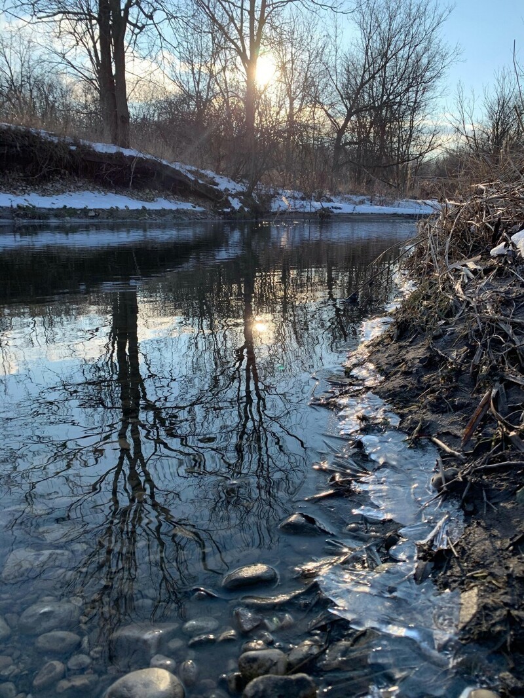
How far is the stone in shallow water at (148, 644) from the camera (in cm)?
128.4
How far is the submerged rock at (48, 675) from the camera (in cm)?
118.1
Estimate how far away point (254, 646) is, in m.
1.27
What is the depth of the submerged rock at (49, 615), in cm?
134.6
